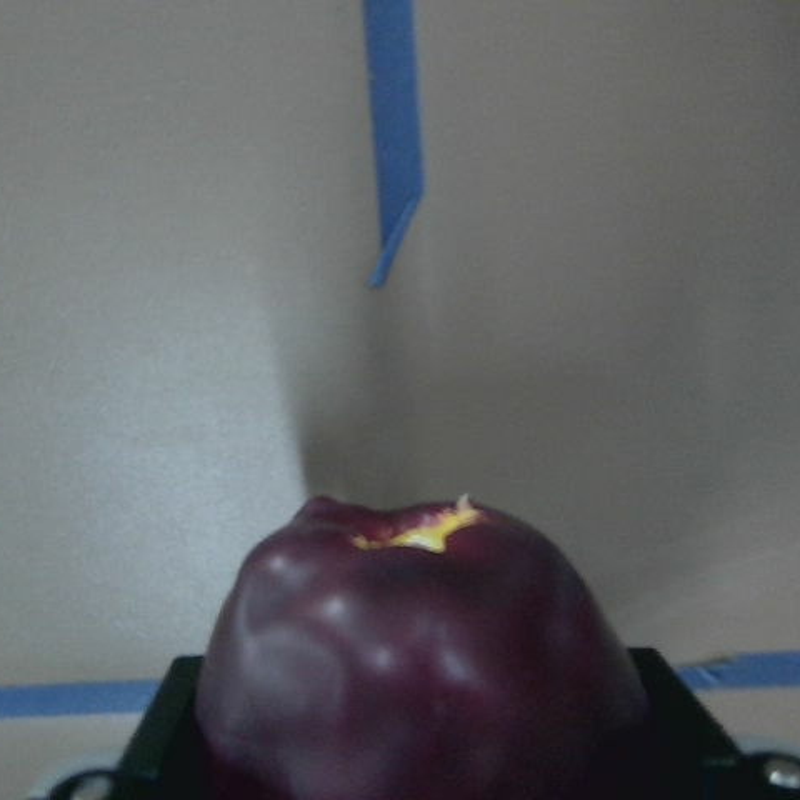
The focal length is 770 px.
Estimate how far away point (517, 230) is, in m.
0.160
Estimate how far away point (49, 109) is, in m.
0.163
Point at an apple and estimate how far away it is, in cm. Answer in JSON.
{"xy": [422, 650], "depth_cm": 14.0}
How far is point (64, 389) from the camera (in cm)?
18.0
